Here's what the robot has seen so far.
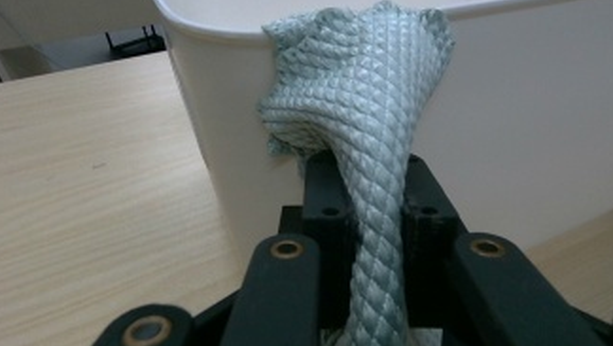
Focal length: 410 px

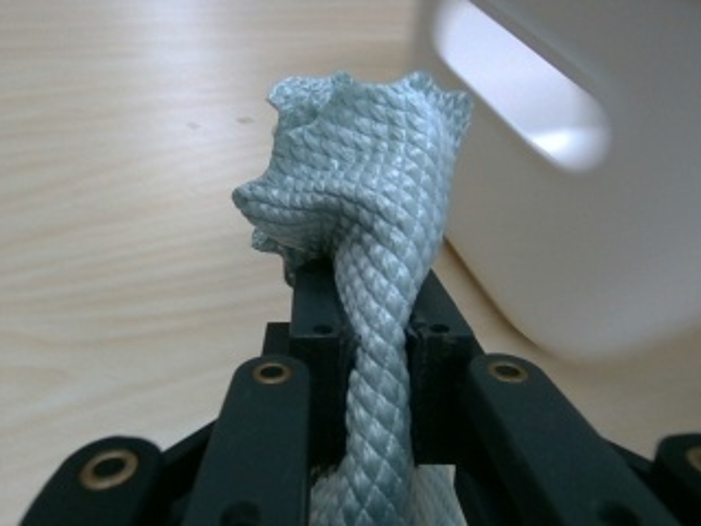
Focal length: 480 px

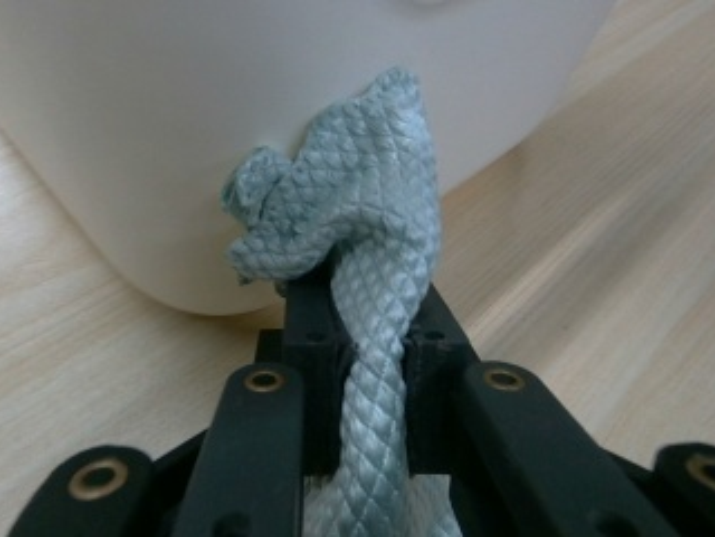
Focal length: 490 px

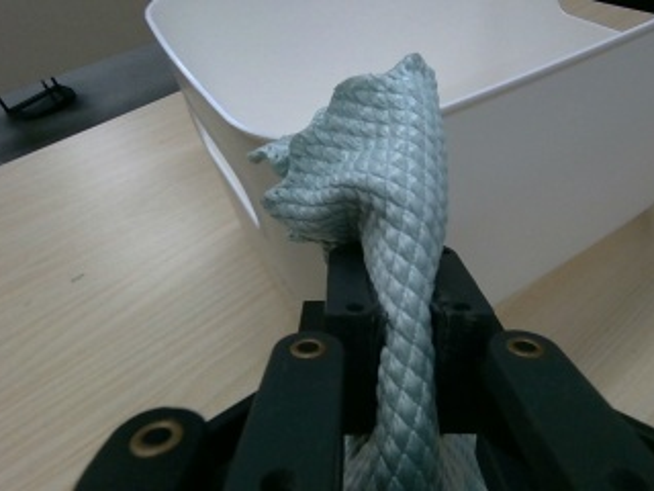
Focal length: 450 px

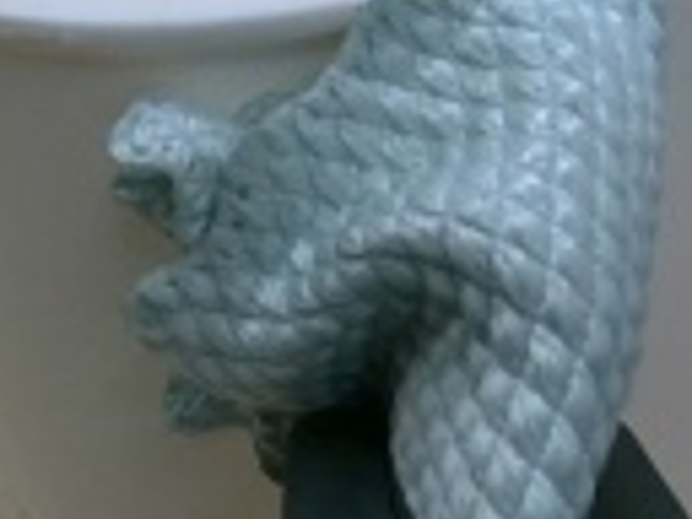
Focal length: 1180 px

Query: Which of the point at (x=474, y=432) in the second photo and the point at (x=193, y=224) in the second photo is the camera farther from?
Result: point at (x=193, y=224) in the second photo
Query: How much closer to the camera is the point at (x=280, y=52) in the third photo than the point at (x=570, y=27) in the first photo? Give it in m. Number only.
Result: 0.044
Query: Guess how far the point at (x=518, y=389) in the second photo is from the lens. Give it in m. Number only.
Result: 0.069
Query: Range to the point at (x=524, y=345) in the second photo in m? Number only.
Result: 0.227
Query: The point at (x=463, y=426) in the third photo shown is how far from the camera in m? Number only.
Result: 0.073
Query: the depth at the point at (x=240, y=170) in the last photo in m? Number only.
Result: 0.089
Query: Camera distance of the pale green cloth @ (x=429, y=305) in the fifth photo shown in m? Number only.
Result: 0.087
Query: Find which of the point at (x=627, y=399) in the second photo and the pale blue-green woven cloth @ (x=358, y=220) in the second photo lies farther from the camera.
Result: point at (x=627, y=399) in the second photo
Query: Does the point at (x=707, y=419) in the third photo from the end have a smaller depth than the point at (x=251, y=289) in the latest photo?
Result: No
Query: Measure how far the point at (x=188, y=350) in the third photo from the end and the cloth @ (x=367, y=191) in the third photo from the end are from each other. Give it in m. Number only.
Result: 0.073
